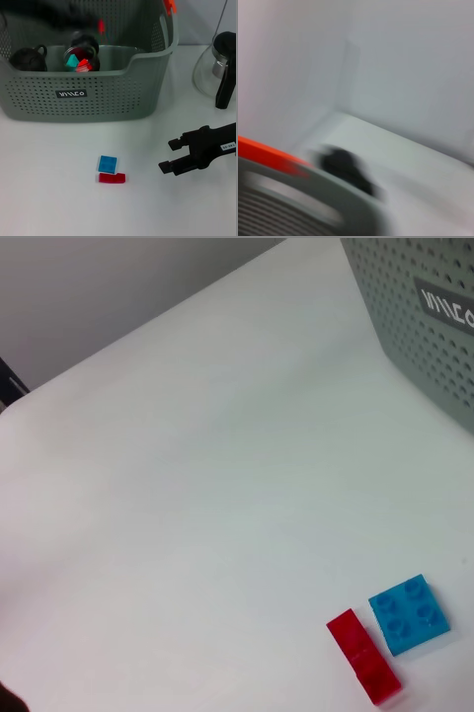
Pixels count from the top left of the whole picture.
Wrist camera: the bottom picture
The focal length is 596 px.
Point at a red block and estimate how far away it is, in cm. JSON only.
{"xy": [365, 668], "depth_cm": 28.9}
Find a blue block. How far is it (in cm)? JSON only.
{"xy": [410, 613], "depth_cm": 30.0}
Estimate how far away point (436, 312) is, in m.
0.309
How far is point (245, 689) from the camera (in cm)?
31.7
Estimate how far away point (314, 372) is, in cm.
49.3
